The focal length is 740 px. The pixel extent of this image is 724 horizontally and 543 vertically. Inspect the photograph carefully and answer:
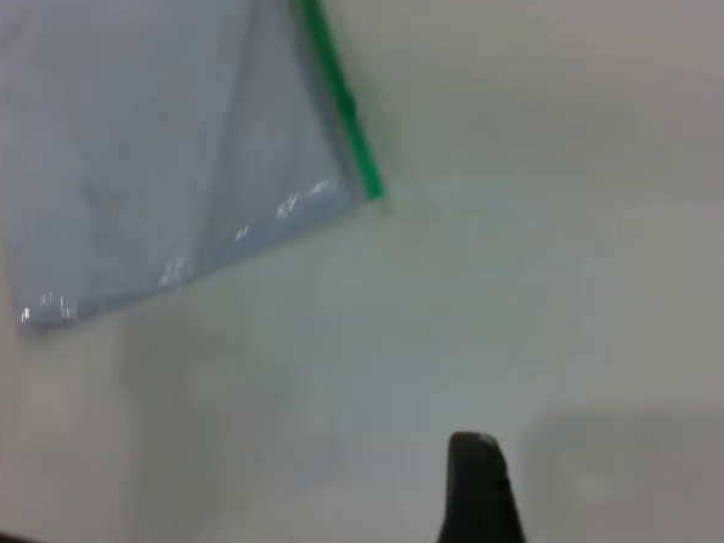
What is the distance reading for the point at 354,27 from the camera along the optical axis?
43.9cm

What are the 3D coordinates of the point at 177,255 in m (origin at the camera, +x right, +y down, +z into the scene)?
(-0.107, -0.009, 0.427)

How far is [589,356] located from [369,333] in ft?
0.37

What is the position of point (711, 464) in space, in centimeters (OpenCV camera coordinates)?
(16.3, 9.1, 35.1)

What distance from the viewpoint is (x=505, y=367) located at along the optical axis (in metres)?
0.38

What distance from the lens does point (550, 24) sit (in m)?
0.42

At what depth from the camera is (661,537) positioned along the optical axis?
1.143 ft

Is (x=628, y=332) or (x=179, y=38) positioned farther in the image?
(x=179, y=38)

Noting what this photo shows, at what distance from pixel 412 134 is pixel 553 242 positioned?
0.323 ft

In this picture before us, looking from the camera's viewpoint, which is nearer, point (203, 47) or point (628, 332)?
point (628, 332)

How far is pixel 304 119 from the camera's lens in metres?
0.43

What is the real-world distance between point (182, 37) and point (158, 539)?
29.6 centimetres

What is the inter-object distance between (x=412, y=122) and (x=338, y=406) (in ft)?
0.54

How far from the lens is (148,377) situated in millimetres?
414

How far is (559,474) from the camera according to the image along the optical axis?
14.26 inches

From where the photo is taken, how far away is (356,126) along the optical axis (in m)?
0.42

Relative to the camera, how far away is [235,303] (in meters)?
0.41

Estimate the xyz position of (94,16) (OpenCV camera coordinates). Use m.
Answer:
(-0.171, -0.163, 0.474)

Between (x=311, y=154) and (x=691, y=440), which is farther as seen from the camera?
(x=311, y=154)

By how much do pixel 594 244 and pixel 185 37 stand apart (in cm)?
27.4

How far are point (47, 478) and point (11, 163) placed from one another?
19.5cm
